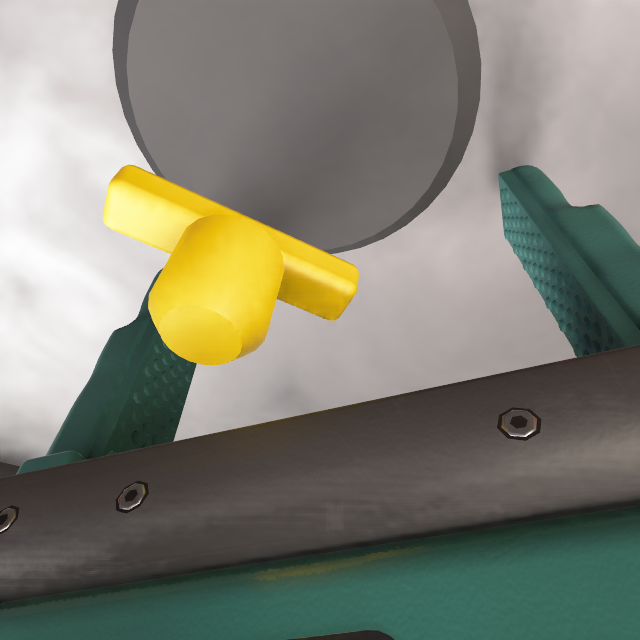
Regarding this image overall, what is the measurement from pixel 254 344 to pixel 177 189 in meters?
0.03

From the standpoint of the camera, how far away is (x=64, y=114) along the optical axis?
0.500 feet

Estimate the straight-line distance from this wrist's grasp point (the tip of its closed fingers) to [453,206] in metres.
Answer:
0.04

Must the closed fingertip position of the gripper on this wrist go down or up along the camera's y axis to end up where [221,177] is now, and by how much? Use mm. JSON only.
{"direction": "up", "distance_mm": 19}

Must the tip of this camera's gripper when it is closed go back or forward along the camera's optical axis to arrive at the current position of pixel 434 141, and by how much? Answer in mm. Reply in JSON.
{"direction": "back", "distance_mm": 22}

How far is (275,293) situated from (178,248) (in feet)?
0.05

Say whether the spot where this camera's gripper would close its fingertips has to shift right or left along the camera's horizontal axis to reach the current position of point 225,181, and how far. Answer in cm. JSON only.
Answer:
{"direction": "left", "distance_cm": 3.4}

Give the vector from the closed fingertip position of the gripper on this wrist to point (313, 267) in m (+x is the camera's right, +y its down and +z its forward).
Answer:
(-0.008, 0.013, -0.066)

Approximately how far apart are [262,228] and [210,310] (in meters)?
0.02

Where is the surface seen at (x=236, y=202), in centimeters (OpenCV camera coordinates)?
(-2.5, -3.5, 14.8)

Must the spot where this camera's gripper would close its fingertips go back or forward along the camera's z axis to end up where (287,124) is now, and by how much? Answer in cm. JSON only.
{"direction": "back", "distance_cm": 2.1}

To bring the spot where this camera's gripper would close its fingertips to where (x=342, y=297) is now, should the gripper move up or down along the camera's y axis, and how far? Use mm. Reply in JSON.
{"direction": "down", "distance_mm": 18}

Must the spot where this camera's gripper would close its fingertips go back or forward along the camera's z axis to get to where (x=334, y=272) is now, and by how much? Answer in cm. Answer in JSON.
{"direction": "back", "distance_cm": 6.5}

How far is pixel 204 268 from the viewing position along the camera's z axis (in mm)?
68

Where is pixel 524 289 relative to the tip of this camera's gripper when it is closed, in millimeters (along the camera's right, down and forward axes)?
(66, 11, 27)

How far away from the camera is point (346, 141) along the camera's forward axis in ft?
0.43

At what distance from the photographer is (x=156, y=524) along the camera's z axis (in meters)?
0.06

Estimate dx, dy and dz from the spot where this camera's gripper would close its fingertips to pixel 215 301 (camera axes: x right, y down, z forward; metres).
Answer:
(-0.021, 0.019, -0.084)

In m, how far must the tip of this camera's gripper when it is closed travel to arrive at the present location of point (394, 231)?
0.02

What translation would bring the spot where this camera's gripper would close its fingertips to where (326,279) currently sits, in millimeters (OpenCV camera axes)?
(-5, 15, -66)
